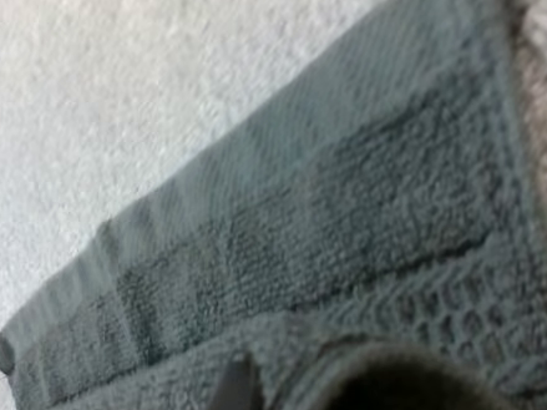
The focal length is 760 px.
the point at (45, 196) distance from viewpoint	0.280 m
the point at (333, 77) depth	0.162 m
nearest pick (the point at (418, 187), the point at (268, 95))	the point at (418, 187)
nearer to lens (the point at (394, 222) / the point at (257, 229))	the point at (394, 222)
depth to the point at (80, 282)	0.262 m
